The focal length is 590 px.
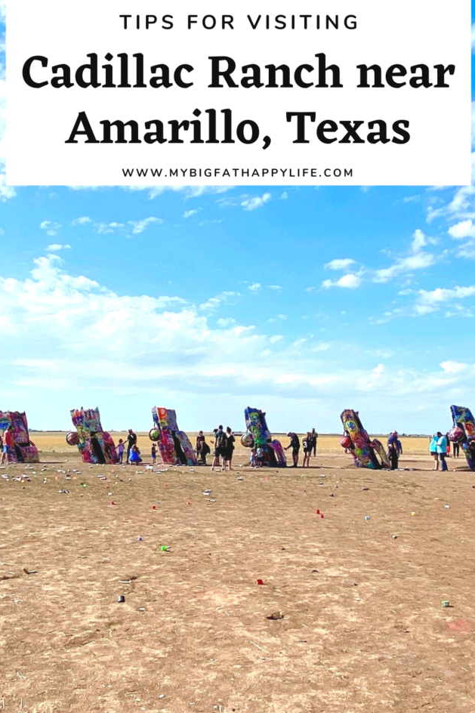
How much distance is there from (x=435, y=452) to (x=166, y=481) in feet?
50.6

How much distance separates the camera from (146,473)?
24123 millimetres

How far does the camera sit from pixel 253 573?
9.41m

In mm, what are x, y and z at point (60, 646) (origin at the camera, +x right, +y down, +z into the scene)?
(-2003, 3288, 6654)

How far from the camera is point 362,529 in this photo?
13.1m

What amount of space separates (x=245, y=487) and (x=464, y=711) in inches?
593

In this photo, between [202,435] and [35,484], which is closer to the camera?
[35,484]

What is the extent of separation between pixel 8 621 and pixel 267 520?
24.9 ft

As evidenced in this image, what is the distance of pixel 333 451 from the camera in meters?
52.6

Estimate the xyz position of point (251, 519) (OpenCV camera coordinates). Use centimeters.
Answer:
(34, 390, 1406)

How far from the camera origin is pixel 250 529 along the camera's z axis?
12.9 m

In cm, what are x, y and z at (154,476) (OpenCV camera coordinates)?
(-323, 471, 2290)

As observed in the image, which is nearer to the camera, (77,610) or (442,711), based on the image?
(442,711)

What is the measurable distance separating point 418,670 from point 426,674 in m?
0.11

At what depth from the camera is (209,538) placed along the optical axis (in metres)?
11.7

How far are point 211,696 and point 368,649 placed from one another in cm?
205

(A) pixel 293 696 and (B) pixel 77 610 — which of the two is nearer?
(A) pixel 293 696

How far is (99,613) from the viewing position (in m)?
7.67

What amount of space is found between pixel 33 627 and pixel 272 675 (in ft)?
10.0

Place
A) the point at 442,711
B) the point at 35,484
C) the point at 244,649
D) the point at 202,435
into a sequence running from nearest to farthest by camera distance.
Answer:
the point at 442,711
the point at 244,649
the point at 35,484
the point at 202,435

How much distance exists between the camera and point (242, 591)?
8.58m

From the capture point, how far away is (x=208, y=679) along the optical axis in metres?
5.96

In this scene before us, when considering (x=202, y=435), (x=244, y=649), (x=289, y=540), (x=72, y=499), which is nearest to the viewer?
(x=244, y=649)
